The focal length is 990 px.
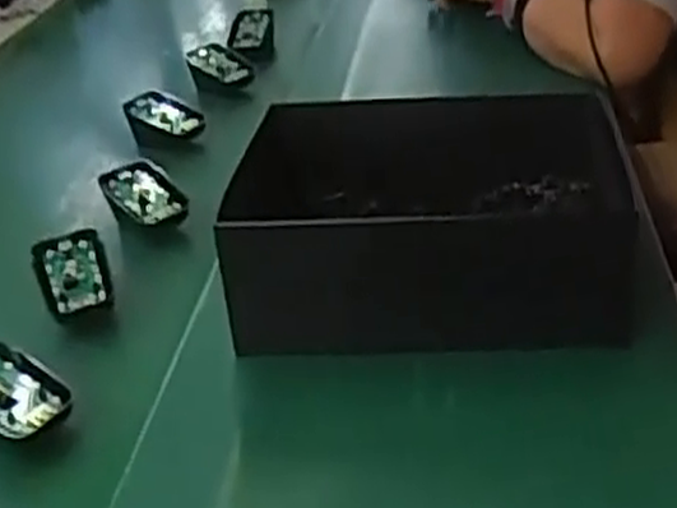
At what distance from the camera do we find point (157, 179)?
740mm

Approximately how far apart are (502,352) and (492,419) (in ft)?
0.14

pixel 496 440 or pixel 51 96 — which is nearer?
pixel 496 440

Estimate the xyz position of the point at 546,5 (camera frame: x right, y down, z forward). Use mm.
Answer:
(194, -232, 903)

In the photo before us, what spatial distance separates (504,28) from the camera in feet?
3.26

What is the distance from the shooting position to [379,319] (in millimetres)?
565

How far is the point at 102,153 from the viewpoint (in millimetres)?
1362

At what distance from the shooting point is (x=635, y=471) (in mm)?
614

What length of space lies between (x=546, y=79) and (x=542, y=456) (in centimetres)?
45.8

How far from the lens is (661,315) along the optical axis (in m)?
0.56

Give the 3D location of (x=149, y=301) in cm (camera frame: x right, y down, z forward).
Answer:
(-13.4, 3.4, 72.5)

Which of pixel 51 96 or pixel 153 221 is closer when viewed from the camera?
pixel 153 221

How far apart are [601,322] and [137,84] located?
3.027 feet

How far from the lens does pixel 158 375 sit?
683 mm

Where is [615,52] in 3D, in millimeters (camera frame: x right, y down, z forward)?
(245, -178, 851)

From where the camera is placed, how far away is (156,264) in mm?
737

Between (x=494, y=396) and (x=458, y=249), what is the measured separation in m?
0.10

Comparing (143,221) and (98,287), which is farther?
(143,221)

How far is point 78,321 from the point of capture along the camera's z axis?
636 mm

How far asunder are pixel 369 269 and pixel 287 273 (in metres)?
0.04

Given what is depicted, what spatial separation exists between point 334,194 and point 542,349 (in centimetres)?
20.1

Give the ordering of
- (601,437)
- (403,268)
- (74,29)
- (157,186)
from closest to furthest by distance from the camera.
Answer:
(403,268) → (601,437) → (157,186) → (74,29)

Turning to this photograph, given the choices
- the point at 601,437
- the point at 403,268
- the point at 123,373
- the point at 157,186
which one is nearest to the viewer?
the point at 403,268
